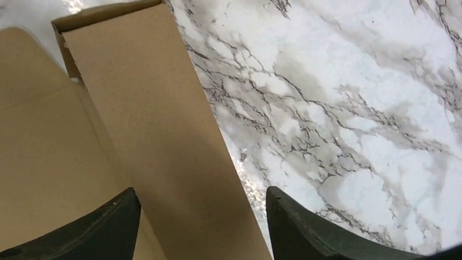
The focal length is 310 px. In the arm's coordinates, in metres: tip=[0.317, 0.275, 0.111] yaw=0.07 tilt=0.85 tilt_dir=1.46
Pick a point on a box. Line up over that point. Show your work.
Box: pixel (57, 144)
Going straight down, the gripper lands at: (201, 193)
Gap right in the image ≈ -0.091 m
Gap up in the image ≈ 0.025 m
Image right, in the arm's axes = (cos(yaw), sin(yaw)) = (cos(0.07), sin(0.07)) = (0.998, 0.070)
Image up, in the arm's axes = (-sin(yaw), cos(yaw)) = (-0.070, 0.998)
Move = gap right × image right + gap up × image up = -0.091 × (0.998, 0.070) + 0.025 × (-0.070, 0.998) = (-0.093, 0.019) m
New position = tip + move = (0.317, 0.275) + (-0.093, 0.019) = (0.224, 0.294) m
Length of the move = √((-0.093)² + 0.019²) = 0.095 m
Lined up already (within 0.02 m)? 0.095 ≥ 0.02, so no
